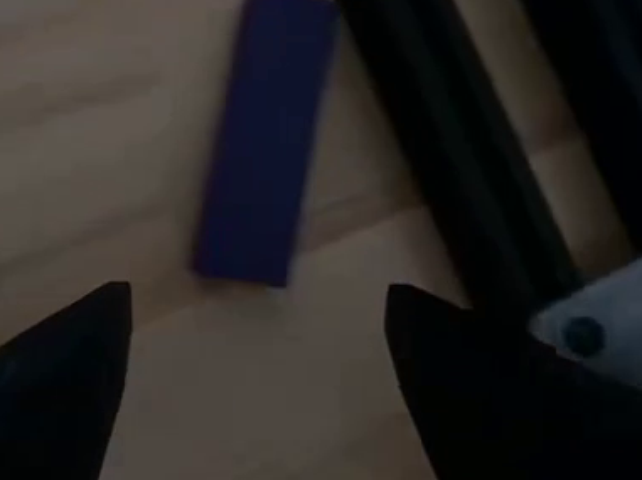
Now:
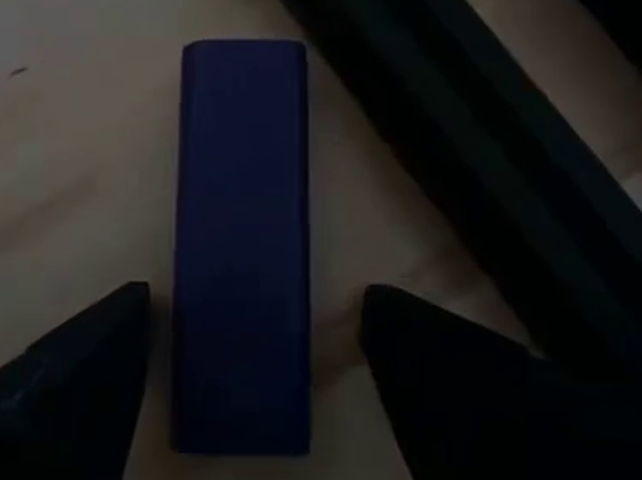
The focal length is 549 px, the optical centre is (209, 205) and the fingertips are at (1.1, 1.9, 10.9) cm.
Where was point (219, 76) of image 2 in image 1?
[272, 22]
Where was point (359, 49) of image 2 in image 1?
[375, 19]
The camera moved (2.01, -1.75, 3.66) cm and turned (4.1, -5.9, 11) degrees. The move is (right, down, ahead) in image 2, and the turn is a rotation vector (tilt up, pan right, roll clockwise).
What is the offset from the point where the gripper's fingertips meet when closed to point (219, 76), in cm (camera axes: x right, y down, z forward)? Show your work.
Same point in image 1: (272, 22)
Lens distortion: small
Without the rotation = (272, 22) rotated by (-4.1, 5.9, -11) degrees = (295, 48)
Disparity in x = 295 - 219 = 76 px
Pixels from centre = 295 - 209 = 86 px
Depth = (focal length × move right - pixels from centre × move ahead) / disparity = (549 × 2.01 - 86 × 3.66) / 76 = (1103.49 - 314.76) / 76 = 788.73 / 76 = 10.4 cm
Right of the camera = (x - centre x) × depth / focal length = (219 - 209) × 10.4 / 549 = 0.2 cm
Down from the camera = (y - centre y) × depth / focal length = (76 - 205) × 10.4 / 549 = -2.4 cm
From the fingertips = (right, down, depth) - fingertips = (0.2, -2.4, 10.4) - (1.1, 1.9, 10.9) = (-0.9, -4.3, -0.5) cm
Is that point where the fingertips would close? no
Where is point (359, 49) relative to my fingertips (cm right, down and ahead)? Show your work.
Same point in image 1: (375, 19)
Lens distortion: small
Without the rotation = (375, 19) rotated by (-4.1, 5.9, -11) degrees = (398, 23)
Disparity in x = 398 - 359 = 39 px
Pixels from centre = 398 - 209 = 189 px
Depth = (focal length × move right - pixels from centre × move ahead) / disparity = (549 × 2.01 - 189 × 3.66) / 39 = (1103.49 - 691.74) / 39 = 411.75 / 39 = 10.6 cm
Right of the camera = (x - centre x) × depth / focal length = (359 - 209) × 10.6 / 549 = 2.9 cm
Down from the camera = (y - centre y) × depth / focal length = (49 - 205) × 10.6 / 549 = -3.0 cm
From the fingertips = (right, down, depth) - fingertips = (2.9, -3.0, 10.6) - (1.1, 1.9, 10.9) = (1.8, -4.9, -0.3) cm
Is that point where the fingertips would close? no
